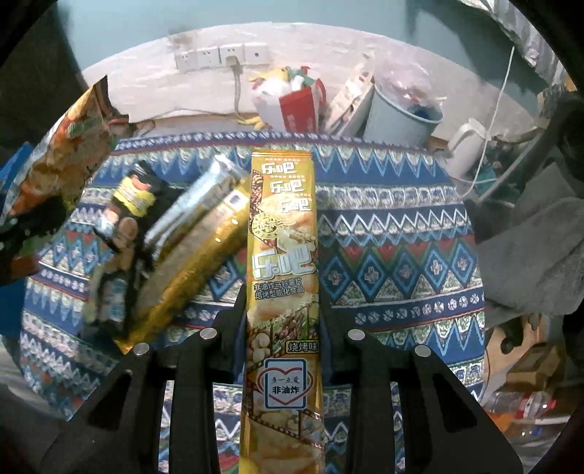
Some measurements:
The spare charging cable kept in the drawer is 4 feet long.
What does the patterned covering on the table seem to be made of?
Woven or printed fabric

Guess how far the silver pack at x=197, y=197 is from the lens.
about 21.4 cm

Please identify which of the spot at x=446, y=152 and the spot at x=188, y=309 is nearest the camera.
the spot at x=188, y=309

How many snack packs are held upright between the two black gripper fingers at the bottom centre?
One

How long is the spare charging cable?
4 feet

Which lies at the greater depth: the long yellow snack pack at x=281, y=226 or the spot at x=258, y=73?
the spot at x=258, y=73

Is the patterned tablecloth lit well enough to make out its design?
Yes, the lighting is bright enough to see the pattern clearly.

